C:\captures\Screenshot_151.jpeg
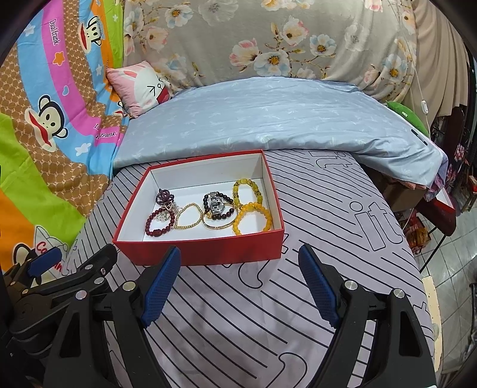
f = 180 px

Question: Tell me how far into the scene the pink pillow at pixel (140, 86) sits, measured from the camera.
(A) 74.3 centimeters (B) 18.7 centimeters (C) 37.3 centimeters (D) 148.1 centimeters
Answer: A

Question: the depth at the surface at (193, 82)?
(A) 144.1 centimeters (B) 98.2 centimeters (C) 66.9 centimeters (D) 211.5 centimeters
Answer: B

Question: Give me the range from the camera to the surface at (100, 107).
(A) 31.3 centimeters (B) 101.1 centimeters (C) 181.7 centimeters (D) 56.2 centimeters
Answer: D

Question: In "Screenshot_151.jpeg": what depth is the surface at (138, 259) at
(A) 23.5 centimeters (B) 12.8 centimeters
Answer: A

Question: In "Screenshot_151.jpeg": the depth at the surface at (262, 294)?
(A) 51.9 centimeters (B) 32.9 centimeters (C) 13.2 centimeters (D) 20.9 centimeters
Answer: D

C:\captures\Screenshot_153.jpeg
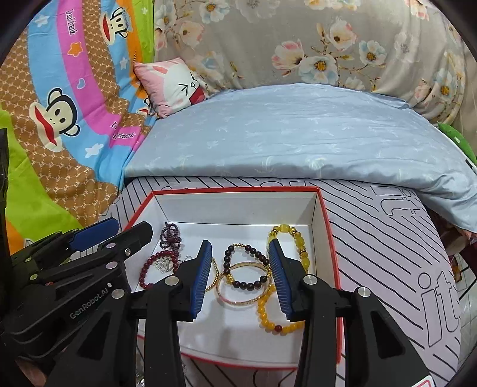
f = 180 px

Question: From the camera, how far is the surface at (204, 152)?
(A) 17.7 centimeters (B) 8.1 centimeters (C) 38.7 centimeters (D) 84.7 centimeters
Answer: C

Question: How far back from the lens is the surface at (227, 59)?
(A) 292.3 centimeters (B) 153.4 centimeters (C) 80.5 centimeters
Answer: C

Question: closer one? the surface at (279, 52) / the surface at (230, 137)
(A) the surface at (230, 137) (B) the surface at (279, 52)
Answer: A

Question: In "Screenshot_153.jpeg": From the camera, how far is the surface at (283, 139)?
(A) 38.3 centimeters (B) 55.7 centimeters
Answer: A

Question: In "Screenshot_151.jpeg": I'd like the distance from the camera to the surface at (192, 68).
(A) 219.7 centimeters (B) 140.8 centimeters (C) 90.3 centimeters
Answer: C

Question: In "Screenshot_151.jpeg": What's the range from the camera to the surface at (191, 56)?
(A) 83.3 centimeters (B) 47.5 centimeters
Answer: A

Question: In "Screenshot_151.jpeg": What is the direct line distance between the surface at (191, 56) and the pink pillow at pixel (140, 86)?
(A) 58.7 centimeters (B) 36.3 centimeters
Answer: B

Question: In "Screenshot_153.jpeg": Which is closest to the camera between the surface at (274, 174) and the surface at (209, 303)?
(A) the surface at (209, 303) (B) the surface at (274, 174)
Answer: A

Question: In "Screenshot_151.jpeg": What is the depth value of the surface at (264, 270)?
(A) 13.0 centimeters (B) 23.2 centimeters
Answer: B

